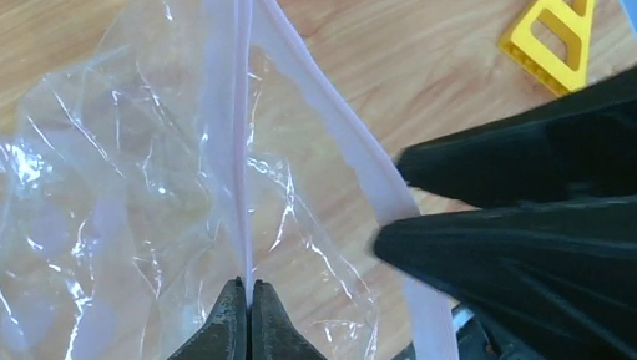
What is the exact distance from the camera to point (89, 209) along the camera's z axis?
325 mm

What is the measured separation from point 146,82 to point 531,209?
0.900 ft

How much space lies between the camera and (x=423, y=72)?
471 mm

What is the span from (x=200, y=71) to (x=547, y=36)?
341mm

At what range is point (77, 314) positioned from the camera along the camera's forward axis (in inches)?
12.23

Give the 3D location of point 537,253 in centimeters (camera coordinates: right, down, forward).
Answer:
(5.5, 1.9, 14.3)

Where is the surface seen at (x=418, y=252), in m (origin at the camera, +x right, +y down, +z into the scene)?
(0.028, 0.021, 0.157)

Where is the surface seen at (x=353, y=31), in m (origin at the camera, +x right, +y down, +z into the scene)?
(0.026, -0.116, 0.444)

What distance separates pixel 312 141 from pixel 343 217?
0.062 m

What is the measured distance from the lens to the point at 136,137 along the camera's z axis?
1.122ft

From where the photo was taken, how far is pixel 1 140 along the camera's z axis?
12.18 inches

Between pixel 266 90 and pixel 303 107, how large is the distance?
3.2cm

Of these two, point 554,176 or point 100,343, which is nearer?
point 554,176

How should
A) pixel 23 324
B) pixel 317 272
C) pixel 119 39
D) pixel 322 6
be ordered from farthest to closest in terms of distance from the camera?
pixel 322 6 > pixel 317 272 > pixel 119 39 > pixel 23 324

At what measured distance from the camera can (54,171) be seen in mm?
319

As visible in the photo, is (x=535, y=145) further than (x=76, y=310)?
No

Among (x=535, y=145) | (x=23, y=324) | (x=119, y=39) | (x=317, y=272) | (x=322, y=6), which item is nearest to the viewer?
(x=535, y=145)

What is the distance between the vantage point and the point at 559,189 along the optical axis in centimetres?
17.9

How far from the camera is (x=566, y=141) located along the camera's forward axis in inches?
6.56

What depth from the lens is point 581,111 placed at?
0.160m

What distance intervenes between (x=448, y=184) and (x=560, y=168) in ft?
0.110

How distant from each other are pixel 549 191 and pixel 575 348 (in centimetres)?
4.9

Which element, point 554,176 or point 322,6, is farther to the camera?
point 322,6
